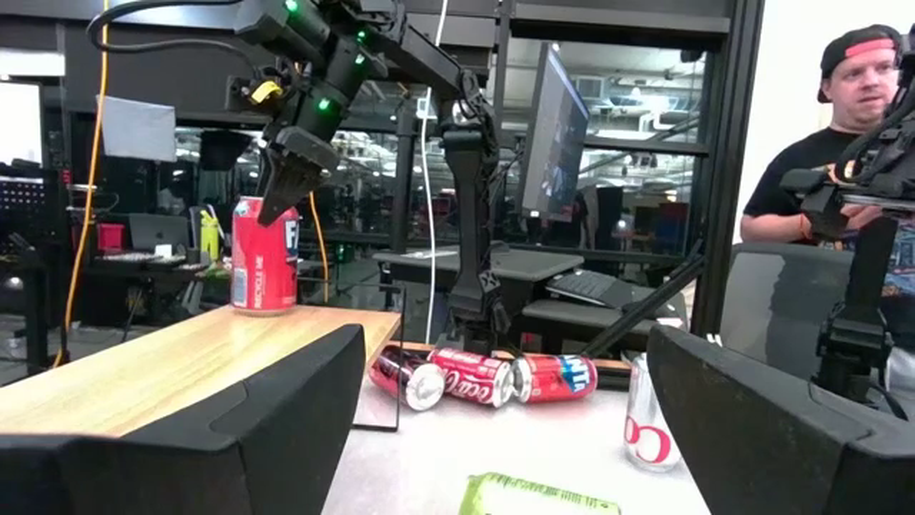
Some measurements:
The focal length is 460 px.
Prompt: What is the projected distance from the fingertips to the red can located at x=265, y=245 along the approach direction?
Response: I'd say 14.1 in.

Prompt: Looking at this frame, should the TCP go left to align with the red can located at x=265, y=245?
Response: Yes

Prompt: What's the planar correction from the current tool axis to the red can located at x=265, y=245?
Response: It's 8.5 in to the left and 3.6 in down.

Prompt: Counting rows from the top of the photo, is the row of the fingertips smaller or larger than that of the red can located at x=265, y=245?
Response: The row number is larger for the fingertips.

